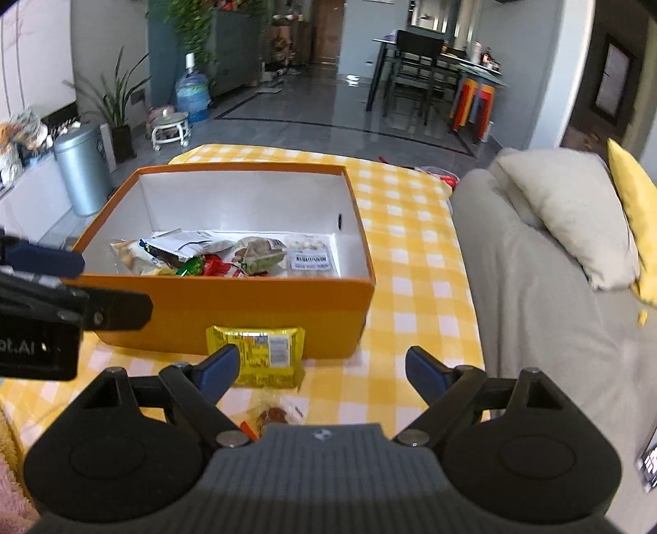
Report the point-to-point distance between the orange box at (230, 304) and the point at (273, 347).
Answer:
My estimate is 0.055 metres.
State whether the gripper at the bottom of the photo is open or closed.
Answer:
The gripper is open, with its two fingers spread wide apart.
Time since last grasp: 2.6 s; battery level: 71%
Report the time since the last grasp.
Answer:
The time since the last grasp is 2.6 s.
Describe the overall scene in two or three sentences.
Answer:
A robot gripper is in the foreground, facing a table covered with a yellow and white checked cloth that holds an orange container and some packaged items. A grey sofa with cushions is on the right. Behind them is a room with a dark tiled floor, a table with chairs and stools, potted plants and a large water bottle.
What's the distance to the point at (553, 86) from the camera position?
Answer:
About 1.362 metres.
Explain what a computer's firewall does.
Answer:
A firewall monitors network traffic and blocks connections that its rules don't allow.
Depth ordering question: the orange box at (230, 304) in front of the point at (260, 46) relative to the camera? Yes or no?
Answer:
yes
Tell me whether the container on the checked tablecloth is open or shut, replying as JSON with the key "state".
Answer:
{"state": "open"}
